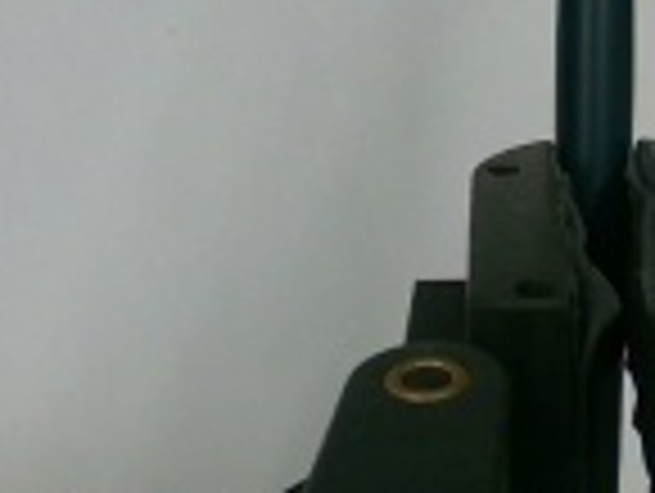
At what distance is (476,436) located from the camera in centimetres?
6.7

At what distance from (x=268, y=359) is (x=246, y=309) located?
1.2 centimetres

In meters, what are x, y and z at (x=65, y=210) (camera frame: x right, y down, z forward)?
(-0.056, -0.008, 0.233)

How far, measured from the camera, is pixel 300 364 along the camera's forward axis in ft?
0.68

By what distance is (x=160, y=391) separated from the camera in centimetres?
21.3

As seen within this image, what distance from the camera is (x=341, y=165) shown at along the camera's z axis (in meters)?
0.22

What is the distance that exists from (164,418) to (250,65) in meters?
0.08

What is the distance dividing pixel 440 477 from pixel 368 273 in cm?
14.8

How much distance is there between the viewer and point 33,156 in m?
0.24

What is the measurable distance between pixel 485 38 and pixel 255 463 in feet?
0.35

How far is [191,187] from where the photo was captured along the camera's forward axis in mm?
228

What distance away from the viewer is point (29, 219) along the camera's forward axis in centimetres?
23.4

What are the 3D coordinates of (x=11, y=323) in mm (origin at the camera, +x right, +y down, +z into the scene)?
(-65, 17, 226)

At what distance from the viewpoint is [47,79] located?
0.25 metres

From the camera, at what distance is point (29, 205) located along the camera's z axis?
0.23m

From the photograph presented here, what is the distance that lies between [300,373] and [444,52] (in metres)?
0.08

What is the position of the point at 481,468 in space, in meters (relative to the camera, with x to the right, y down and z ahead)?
(0.010, 0.015, 0.064)

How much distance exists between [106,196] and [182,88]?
0.100 feet
